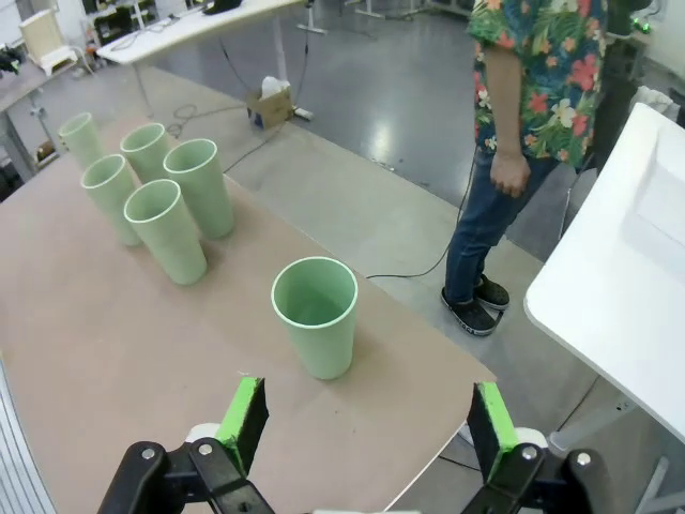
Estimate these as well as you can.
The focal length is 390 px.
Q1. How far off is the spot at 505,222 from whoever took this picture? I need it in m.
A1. 1.023 metres.

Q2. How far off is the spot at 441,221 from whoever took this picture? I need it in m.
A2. 1.774 metres.

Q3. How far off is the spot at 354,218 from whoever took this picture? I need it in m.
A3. 1.869 metres.

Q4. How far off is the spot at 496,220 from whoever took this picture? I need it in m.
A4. 1.011 metres.

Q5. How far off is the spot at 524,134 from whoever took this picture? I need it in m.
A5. 0.752 metres.

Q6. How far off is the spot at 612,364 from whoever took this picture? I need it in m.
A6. 0.464 metres.

